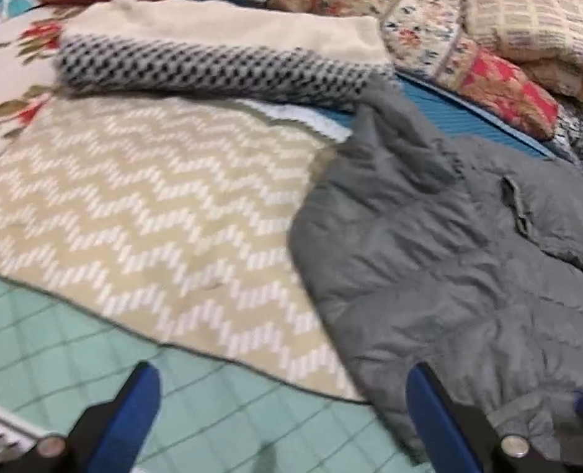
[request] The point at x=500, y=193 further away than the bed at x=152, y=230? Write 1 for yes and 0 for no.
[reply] 1
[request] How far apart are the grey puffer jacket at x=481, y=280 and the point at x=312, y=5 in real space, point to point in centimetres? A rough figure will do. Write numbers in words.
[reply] fifty-seven centimetres
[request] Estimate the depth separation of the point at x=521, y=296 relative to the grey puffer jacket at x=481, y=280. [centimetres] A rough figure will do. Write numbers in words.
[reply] six centimetres
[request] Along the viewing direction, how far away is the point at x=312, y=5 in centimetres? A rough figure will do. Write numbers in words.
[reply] sixty centimetres
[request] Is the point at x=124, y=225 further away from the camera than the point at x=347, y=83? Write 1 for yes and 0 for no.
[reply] 0
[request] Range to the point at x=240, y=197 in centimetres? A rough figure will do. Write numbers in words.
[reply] thirty centimetres
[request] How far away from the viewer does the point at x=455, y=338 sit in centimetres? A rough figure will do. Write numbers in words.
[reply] twenty-three centimetres
